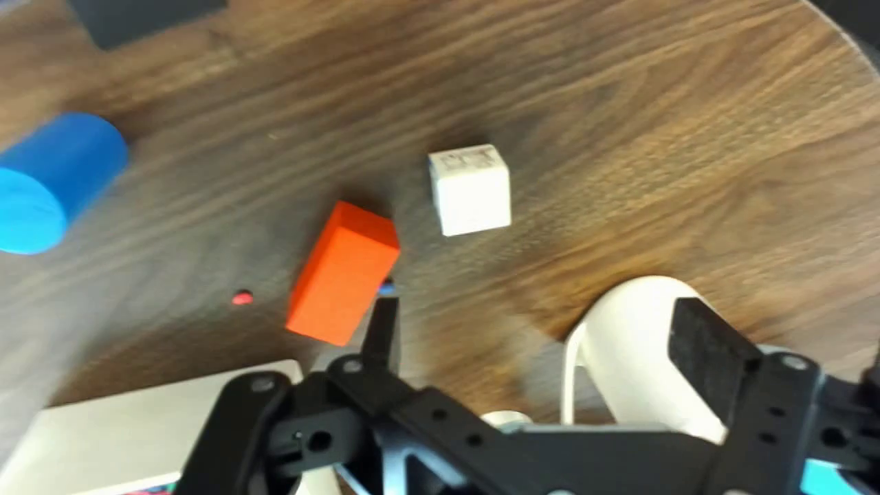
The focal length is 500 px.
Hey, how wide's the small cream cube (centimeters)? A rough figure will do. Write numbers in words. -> Three centimetres
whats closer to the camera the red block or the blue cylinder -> The blue cylinder
